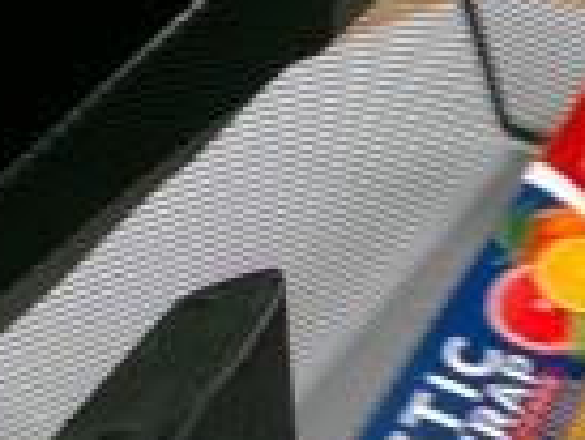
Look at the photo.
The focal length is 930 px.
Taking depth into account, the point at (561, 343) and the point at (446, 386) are 3.6 cm apart.
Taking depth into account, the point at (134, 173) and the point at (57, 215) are 2.7 cm apart.
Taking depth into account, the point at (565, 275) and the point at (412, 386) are 6.2 cm apart.
